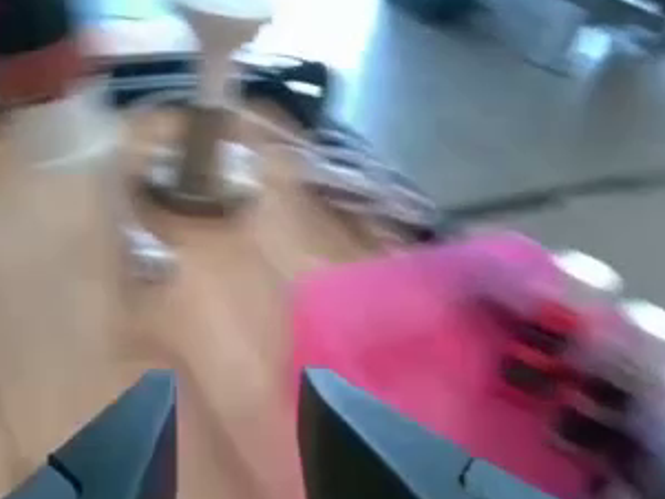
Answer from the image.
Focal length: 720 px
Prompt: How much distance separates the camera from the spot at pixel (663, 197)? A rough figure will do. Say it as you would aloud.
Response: two hundred sixty-nine centimetres

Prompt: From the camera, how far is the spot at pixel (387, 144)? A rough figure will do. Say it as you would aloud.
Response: two hundred fifty-seven centimetres

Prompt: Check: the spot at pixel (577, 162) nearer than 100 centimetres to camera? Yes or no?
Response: no

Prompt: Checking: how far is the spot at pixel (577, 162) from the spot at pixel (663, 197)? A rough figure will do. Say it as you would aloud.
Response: twenty-nine centimetres

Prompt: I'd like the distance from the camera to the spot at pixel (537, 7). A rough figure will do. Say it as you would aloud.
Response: three hundred fifty-nine centimetres

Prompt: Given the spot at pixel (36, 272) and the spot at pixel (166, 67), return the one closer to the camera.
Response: the spot at pixel (36, 272)

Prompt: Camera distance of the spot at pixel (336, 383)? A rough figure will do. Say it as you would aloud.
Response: ten centimetres

